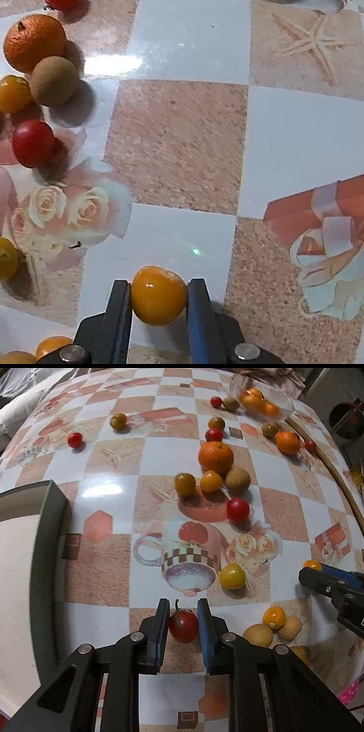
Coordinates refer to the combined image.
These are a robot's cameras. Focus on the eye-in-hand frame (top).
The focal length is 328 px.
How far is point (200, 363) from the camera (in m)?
0.080
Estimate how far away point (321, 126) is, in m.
0.136
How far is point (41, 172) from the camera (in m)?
0.164
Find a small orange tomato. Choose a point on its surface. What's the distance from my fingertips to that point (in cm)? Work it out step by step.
Where the fingertips would meet: at (159, 299), depth ≈ 12.9 cm
Small orange tomato: at (159, 295), depth ≈ 11.4 cm
Forward = object depth - fingertip depth = 11.4 - 12.9 = -1.5 cm
Right of the fingertips ≈ 0.0 cm
Down from the fingertips ≈ -0.6 cm
Straight-line distance = √(forward² + right² + down²) = √((-1.5)² + 0.0² + (-0.6)²) = 1.6 cm
